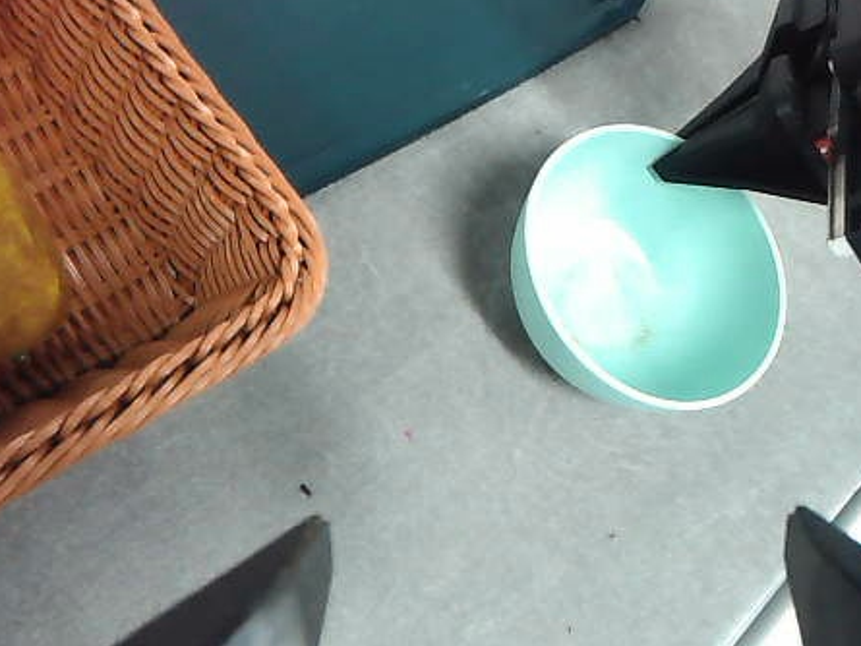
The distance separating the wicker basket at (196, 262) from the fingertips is 0.24 m.
